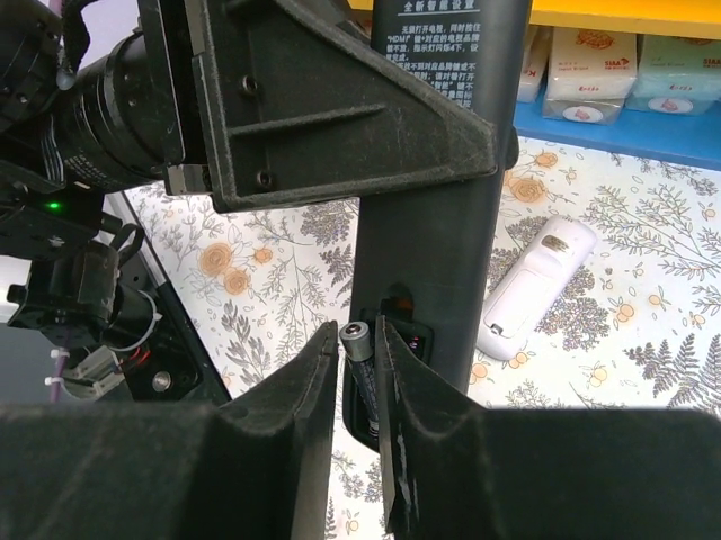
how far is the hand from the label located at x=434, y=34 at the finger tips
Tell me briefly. Roughly 0.093 m.
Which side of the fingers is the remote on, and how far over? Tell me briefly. Estimate: 0.142 m right.
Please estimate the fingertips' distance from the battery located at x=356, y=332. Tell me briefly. Around 0.013 m, I'd say.
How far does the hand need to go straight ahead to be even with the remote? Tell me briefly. The remote is 0.147 m ahead.
